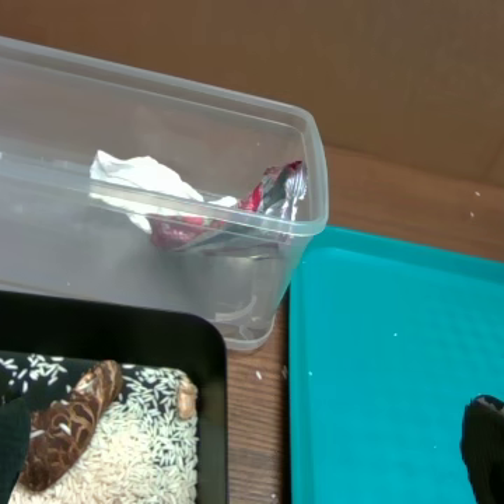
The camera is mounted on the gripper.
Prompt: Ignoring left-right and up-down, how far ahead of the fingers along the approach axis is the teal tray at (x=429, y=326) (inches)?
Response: 9.0 in from the fingertips.

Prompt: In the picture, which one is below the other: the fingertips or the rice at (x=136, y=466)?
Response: In the picture, the rice at (x=136, y=466) is below the fingertips.

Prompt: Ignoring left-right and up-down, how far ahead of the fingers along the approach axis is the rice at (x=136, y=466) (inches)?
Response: 3.4 in from the fingertips.

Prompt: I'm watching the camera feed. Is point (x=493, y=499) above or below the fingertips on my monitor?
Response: In the image, point (x=493, y=499) is below the fingertips.

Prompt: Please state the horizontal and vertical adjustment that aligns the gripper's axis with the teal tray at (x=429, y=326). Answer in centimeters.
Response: The gripper should go 14.5 cm right and 14.0 cm down.

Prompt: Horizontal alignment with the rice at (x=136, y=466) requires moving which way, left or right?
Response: Left, that's it.

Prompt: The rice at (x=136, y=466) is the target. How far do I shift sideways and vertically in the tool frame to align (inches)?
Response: To line the gripper up with the rice at (x=136, y=466) in its own frame, it should move 2.2 in left and 4.8 in down.

